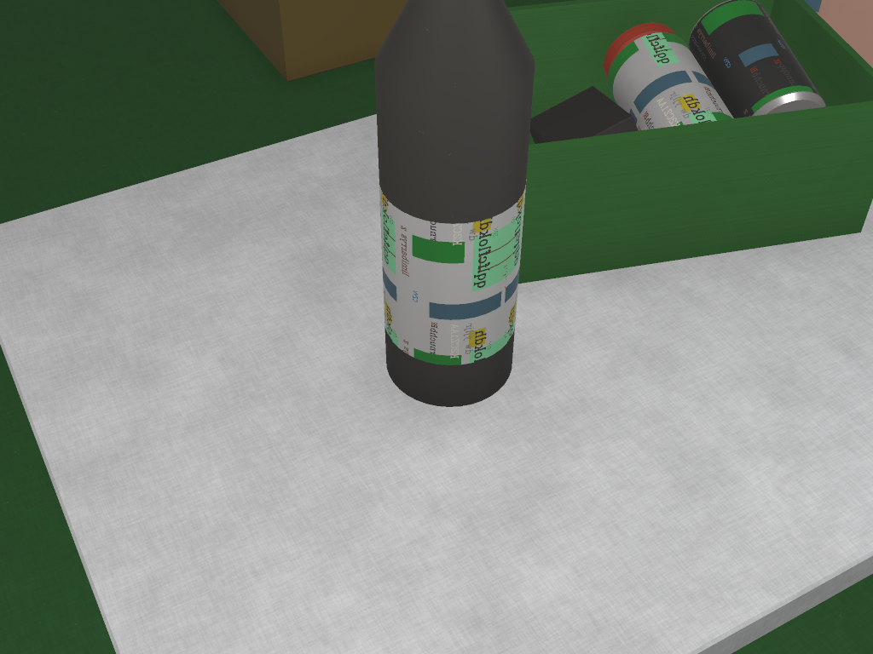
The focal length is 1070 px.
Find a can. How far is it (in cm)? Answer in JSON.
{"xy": [750, 61], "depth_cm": 81.4}
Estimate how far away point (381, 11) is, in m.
2.215
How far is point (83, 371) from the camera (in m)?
0.739
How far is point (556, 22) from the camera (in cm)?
88.6
